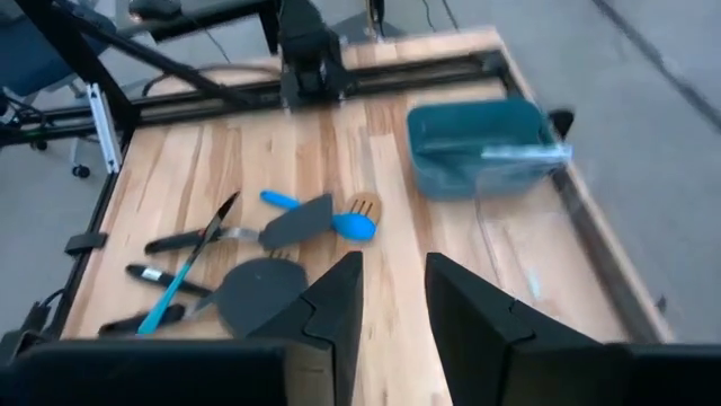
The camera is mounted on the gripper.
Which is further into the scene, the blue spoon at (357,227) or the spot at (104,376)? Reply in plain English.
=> The blue spoon at (357,227), by depth.
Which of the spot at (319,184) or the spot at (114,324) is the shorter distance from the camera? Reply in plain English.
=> The spot at (114,324).
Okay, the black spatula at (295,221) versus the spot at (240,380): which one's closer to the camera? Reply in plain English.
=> The spot at (240,380).
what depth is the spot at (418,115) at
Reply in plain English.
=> Around 58.3 cm.
